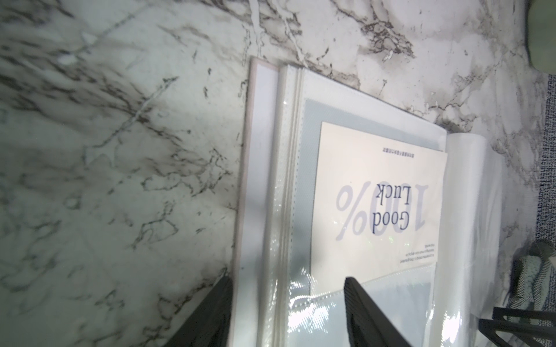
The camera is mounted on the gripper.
Taking depth into account, the spot at (78, 195) and the spot at (87, 239) are 14 millimeters apart.
Checking the spot at (440, 247) against the spot at (87, 239), the one with less depth is the spot at (87, 239).
The distance between the lens and the spot at (422, 160) is 156 millimeters.
Of the spot at (126, 39) and the spot at (431, 141), the more remote from the camera is the spot at (431, 141).
The distance from the camera to the spot at (156, 249) is 74 millimeters.
The spot at (156, 249) and the spot at (431, 141) sit about 202 millimeters from each other.
